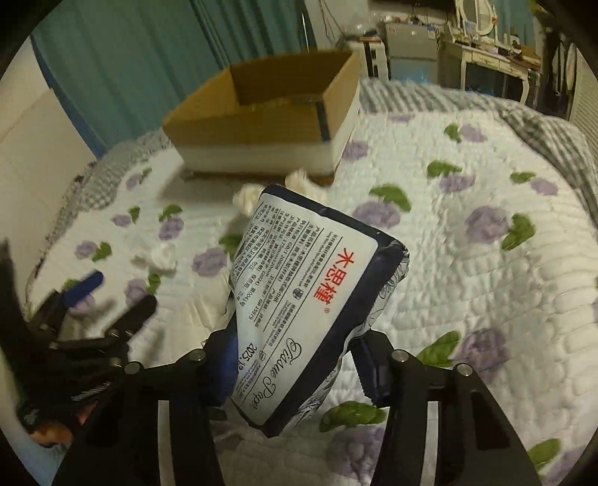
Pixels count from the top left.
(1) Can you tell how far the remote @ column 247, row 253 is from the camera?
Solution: not in frame
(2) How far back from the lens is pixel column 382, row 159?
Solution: around 25.8 cm
